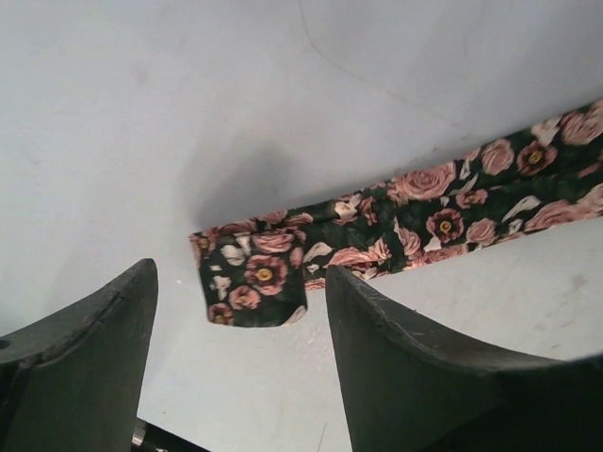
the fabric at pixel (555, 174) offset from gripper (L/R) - Right 0.204 meters.
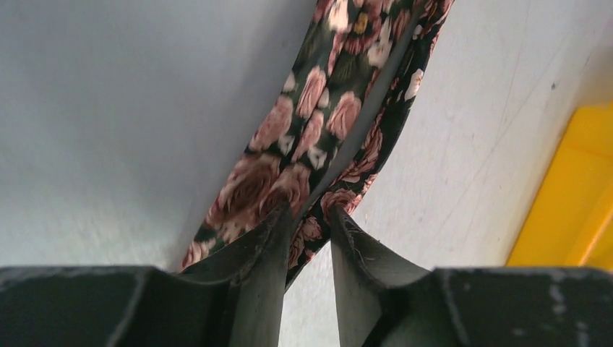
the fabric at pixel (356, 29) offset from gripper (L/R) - Right 0.023 meters.
